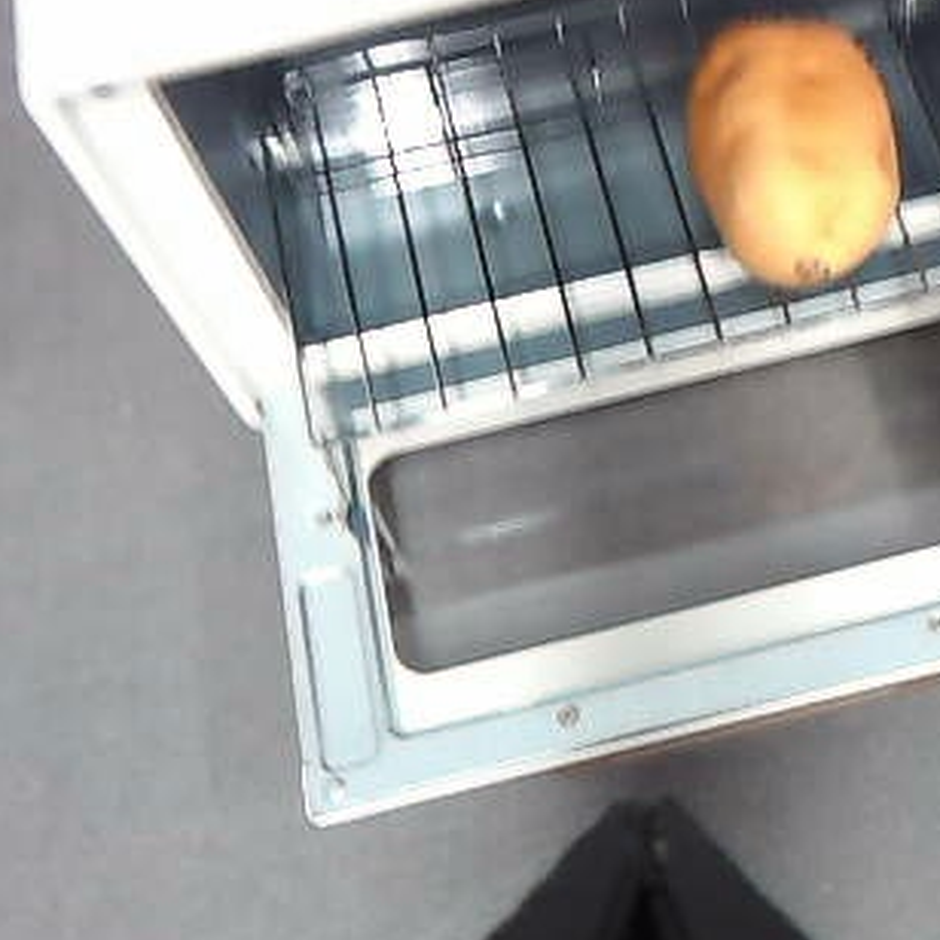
[request] Which vertical edge of the picture, right or left, is furthest from the potato?
[reply] left
[request] Is the potato less or more of a hazard to an arm working on the left side of the view than to one on the right?
[reply] less
